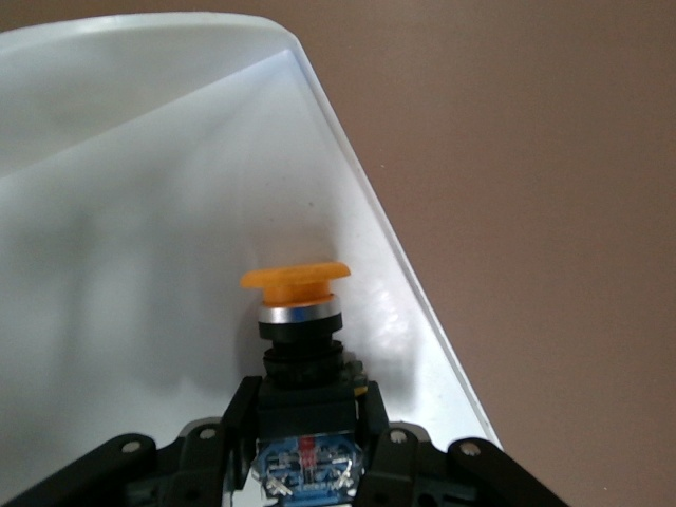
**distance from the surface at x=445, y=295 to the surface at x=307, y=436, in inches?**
Approx. 10 inches

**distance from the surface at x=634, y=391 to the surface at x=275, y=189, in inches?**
Approx. 16 inches

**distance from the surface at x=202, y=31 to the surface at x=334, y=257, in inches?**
Approx. 4 inches

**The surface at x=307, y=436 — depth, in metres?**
Approx. 0.13 metres

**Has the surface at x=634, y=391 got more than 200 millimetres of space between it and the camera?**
Yes

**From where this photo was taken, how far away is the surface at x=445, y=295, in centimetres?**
Approx. 37 centimetres

